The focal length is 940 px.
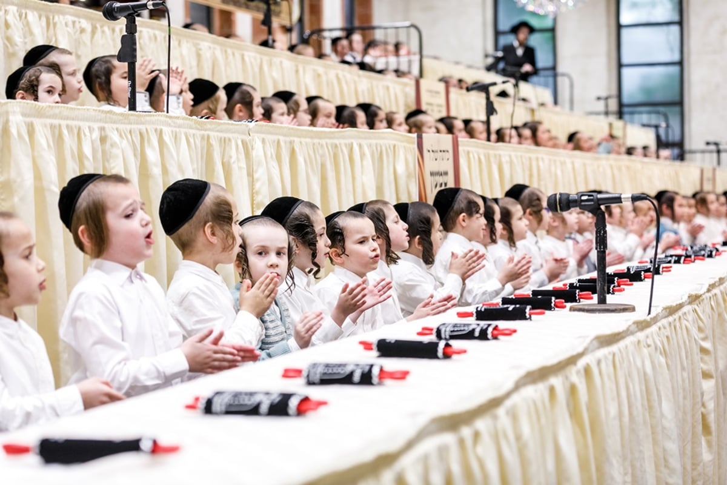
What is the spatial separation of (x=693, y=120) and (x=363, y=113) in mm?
11943

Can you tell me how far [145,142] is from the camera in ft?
12.4

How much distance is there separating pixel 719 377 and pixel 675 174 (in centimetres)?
777

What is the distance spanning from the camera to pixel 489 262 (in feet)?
18.3

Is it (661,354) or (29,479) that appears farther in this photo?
(661,354)

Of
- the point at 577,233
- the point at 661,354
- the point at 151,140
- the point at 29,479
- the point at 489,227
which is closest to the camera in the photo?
the point at 29,479

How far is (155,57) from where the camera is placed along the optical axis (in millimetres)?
6180

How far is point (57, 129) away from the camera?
3.45 meters

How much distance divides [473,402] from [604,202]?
157 cm

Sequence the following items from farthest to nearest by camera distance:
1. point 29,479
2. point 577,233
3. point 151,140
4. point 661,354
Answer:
point 577,233 → point 151,140 → point 661,354 → point 29,479

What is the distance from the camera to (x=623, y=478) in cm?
238

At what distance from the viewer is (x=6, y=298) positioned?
229cm

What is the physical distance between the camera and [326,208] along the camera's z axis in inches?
193

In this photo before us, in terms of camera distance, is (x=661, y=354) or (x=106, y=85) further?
(x=106, y=85)

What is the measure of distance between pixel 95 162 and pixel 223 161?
0.72m

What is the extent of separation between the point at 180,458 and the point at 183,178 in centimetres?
250

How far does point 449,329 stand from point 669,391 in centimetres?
76

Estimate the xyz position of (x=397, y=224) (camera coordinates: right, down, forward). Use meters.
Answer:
(0.16, -0.09, 4.48)

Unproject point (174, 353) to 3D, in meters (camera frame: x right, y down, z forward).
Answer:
(-0.50, 0.30, 2.49)

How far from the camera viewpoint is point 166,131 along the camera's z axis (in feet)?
12.7

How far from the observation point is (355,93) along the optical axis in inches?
324

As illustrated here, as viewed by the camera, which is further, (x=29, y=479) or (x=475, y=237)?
(x=475, y=237)

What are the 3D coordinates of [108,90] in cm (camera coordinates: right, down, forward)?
(-140, -84, 516)
